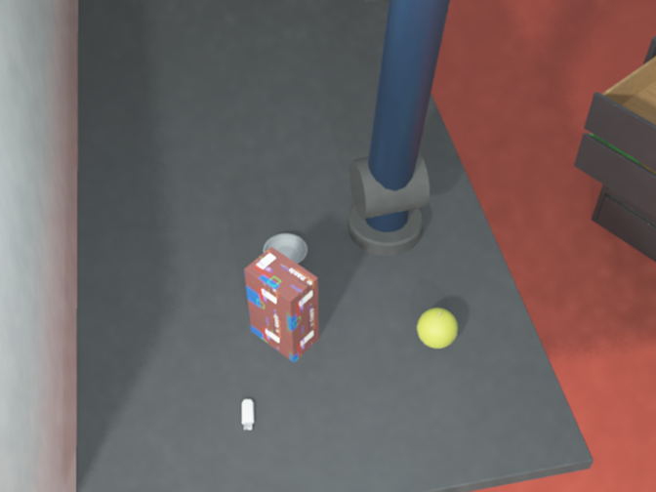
1. How much more remote from the camera is the bowl at [288, 246] than the box at [282, 304]? No need to be exact. Write numbers in words.
twenty-six centimetres
2. Tell me if the USB stick at [247, 414] is beyond 300 centimetres from the camera.
no
3. Let me know the depth of the spot at pixel [374, 70]. No need to be exact. Write numbers in words.
one hundred ninety centimetres
4. Tell me how far into the scene the spot at pixel [300, 311] sits, measured from the camera. No need to be exact. Write numbers in words.
one hundred thirty centimetres
5. Is the spot at pixel [444, 341] more than 300 centimetres from where the picture was taken?
no
